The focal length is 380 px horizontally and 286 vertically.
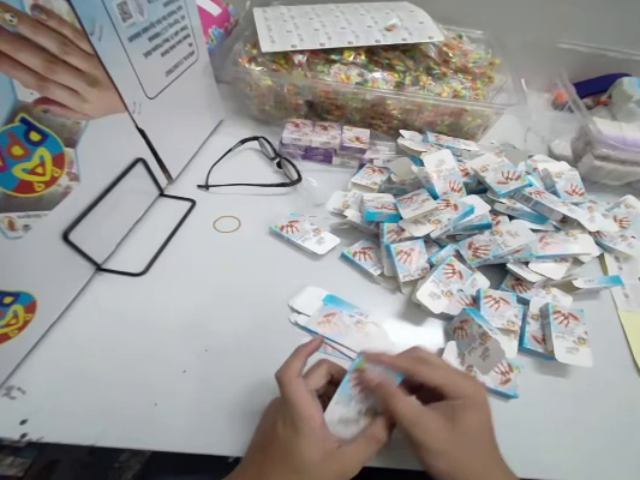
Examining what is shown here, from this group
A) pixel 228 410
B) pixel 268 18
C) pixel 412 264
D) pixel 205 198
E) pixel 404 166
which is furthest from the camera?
pixel 268 18

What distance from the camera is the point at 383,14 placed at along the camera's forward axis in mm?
574

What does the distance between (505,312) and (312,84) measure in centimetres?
47.5

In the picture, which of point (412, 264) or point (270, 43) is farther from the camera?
point (270, 43)

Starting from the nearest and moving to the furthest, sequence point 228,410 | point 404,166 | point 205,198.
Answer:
point 228,410 → point 404,166 → point 205,198

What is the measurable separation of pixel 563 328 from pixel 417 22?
0.59 metres

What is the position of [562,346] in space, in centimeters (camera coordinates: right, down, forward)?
(25.1, 14.6, 36.7)

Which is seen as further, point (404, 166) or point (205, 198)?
point (205, 198)

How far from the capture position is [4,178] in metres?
0.30

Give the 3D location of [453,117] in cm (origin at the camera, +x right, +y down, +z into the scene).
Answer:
(20.7, -24.9, 55.4)

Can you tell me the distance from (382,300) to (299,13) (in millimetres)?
606

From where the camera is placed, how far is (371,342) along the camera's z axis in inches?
15.34

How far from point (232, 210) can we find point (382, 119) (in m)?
0.30

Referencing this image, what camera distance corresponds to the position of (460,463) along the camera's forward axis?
0.809ft

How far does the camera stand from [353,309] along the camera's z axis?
1.355ft

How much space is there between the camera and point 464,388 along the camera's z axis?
26.5cm

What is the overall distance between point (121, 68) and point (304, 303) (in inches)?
13.86

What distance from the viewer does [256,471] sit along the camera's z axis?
279 mm

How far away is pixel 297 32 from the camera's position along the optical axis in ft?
1.78

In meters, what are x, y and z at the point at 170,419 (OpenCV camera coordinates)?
(-0.125, 0.204, 0.345)

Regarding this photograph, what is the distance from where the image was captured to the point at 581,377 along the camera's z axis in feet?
1.25

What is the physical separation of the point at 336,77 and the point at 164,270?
415mm

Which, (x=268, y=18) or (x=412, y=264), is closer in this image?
(x=412, y=264)
